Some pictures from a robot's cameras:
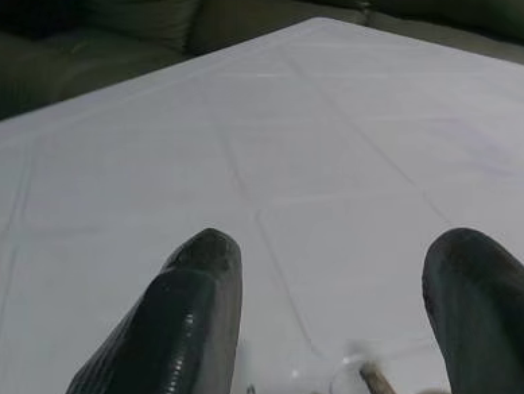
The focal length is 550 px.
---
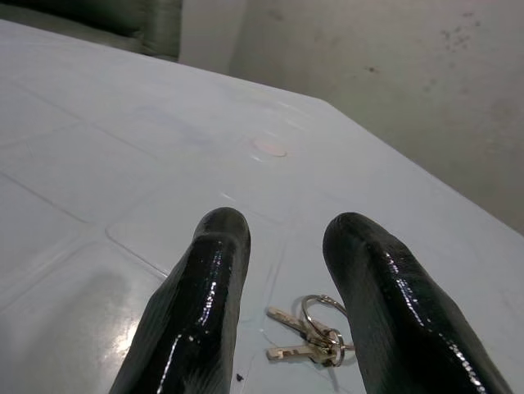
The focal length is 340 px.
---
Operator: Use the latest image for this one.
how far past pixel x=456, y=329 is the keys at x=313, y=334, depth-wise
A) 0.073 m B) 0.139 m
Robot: B) 0.139 m
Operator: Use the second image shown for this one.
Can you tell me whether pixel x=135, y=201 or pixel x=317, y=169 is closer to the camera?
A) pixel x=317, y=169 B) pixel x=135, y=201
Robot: B) pixel x=135, y=201
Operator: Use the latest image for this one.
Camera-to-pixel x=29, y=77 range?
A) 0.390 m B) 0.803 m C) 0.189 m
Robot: A) 0.390 m
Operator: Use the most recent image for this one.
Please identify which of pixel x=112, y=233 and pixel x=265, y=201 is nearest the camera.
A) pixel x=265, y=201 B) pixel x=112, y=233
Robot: B) pixel x=112, y=233
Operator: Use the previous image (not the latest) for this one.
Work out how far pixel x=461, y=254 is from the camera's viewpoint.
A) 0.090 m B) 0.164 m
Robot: A) 0.090 m
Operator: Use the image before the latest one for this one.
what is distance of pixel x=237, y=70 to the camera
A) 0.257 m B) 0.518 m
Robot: B) 0.518 m
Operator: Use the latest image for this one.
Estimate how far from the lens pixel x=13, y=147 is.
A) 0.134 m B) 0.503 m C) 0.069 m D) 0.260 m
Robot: D) 0.260 m
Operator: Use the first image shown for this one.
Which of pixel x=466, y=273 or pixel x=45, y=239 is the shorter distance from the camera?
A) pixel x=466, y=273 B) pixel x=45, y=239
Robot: A) pixel x=466, y=273
